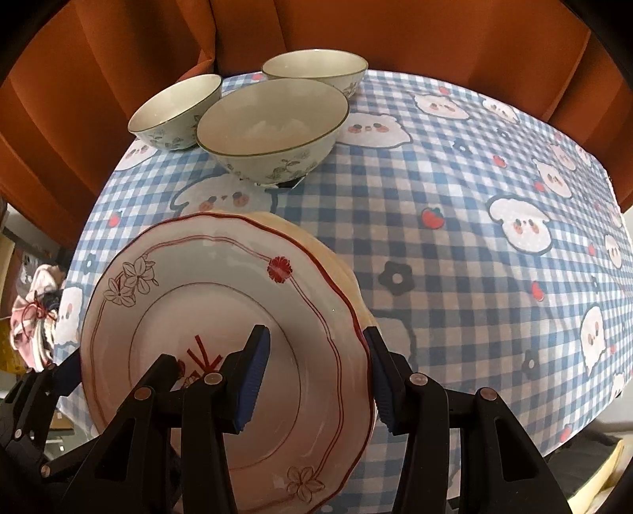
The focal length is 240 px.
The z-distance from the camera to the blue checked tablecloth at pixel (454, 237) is 19.2 centimetres.
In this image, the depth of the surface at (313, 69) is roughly 24.3 centimetres.
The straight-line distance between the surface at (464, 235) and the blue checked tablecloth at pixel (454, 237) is 1.2 centimetres.
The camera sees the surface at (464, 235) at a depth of 19.3 centimetres.
